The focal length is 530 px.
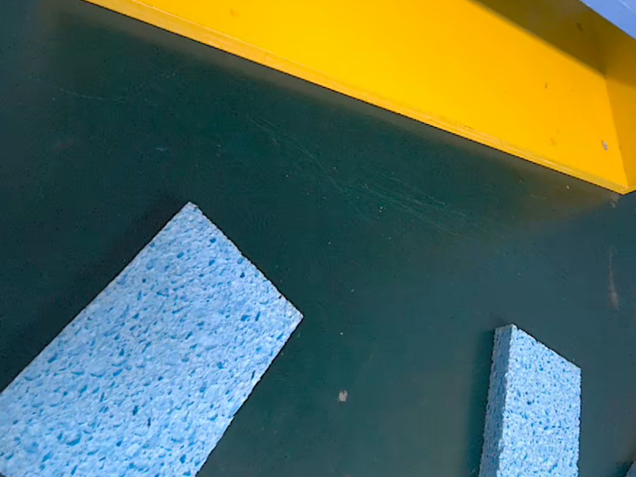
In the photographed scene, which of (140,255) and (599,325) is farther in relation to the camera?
(599,325)

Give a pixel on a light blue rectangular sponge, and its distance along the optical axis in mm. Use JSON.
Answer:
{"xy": [131, 384], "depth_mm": 220}

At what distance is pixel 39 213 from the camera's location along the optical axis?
0.23m

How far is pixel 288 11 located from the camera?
0.31 m

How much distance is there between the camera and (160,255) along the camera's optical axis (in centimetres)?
23.7

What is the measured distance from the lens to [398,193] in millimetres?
338

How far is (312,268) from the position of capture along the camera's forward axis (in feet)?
0.95

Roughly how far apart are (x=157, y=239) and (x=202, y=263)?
0.02m

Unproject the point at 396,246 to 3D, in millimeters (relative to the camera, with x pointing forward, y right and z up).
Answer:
(326, 50, -5)

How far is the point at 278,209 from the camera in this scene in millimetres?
289

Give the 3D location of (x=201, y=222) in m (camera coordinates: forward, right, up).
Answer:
(0.250, -0.052, 0.006)

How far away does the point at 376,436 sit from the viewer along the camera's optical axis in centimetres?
28.6

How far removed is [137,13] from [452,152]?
0.722ft

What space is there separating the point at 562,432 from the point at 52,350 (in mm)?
303

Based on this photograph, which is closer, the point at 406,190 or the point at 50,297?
the point at 50,297

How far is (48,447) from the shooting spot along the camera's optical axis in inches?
7.92

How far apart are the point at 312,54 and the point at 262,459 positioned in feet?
0.68

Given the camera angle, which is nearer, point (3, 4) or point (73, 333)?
point (73, 333)
